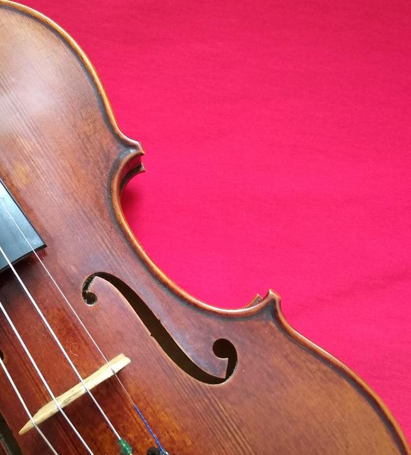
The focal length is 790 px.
* **real length of the violin bridge at x=78, y=390 (mm):** 43
